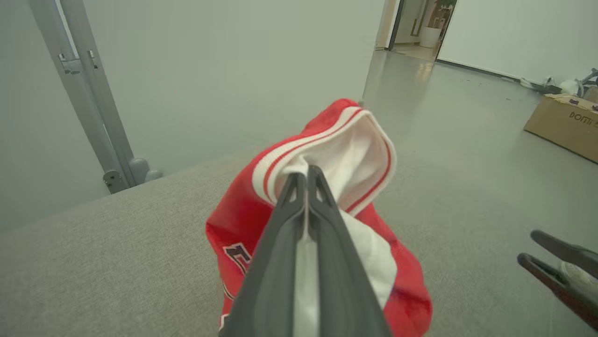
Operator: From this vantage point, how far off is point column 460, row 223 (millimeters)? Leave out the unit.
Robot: 344
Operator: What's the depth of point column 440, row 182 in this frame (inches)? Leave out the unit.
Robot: 17.2
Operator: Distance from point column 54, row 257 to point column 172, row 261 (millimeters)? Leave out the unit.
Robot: 124
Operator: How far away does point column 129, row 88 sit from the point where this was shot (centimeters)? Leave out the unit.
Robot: 50.3
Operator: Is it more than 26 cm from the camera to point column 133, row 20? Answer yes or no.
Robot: Yes
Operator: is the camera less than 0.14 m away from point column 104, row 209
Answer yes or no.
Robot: No
